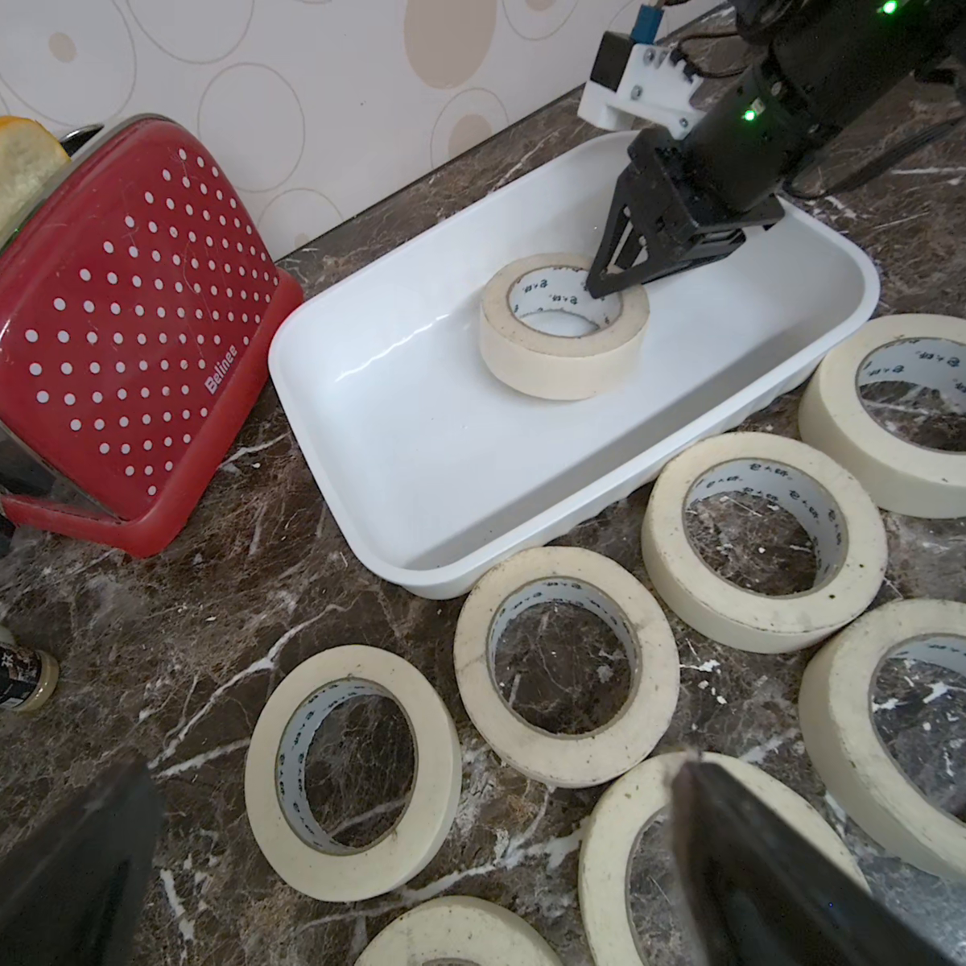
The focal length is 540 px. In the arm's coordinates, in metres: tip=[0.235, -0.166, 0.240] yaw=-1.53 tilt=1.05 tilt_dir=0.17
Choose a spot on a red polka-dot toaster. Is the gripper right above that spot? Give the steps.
Red polka-dot toaster: at (125, 307)
Spot straight below the gripper: (509, 827)
Error right in the image ≈ -0.206 m
Error up in the image ≈ 0.267 m
Image right, in the arm's axes = (cos(yaw), sin(yaw)) = (cos(-1.53), sin(-1.53)) = (0.041, -0.999)
Image up, in the arm's axes = (-sin(yaw), cos(yaw)) = (0.999, 0.041)
Move = error right × image right + error up × image up = -0.206 × (0.041, -0.999) + 0.267 × (0.999, 0.041) = (0.258, 0.217) m
Target = tip + move = (0.235, -0.166) + (0.258, 0.217) = (0.493, 0.051) m
Length of the move = √(0.258² + 0.217²) = 0.337 m
Lined up (within 0.02 m)? 0.337 ≥ 0.02, so no
